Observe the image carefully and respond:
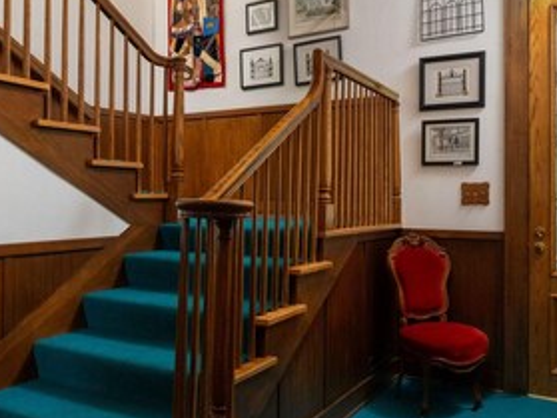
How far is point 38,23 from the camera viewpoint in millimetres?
3903

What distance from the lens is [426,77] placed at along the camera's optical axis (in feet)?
11.5

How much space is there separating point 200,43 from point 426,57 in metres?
2.00

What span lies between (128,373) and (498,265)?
2.28 meters

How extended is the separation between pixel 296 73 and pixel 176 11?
1.37 m

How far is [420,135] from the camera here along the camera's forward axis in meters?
3.54

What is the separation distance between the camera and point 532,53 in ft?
10.3

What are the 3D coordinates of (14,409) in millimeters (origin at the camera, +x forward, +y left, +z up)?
(2215, 1035, -800)

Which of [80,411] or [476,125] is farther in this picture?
[476,125]

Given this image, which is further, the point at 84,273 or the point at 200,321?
the point at 84,273

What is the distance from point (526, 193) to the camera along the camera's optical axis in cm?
315

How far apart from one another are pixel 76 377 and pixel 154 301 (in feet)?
1.53

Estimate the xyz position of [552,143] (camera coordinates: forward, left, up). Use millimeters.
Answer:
(3108, -1685, 401)

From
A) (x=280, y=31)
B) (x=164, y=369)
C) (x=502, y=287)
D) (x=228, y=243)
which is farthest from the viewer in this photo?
(x=280, y=31)

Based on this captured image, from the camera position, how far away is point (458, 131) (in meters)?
3.39

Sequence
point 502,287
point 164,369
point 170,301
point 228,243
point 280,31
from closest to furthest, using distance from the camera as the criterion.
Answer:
1. point 228,243
2. point 164,369
3. point 170,301
4. point 502,287
5. point 280,31

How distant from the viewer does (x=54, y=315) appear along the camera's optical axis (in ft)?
8.77

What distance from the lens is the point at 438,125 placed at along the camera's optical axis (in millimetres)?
3458

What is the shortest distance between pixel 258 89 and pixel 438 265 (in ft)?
6.63

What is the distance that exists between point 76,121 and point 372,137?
5.74ft

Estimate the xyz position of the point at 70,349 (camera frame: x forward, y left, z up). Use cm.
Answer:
(244, 90, -62)

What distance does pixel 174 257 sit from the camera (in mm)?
2867
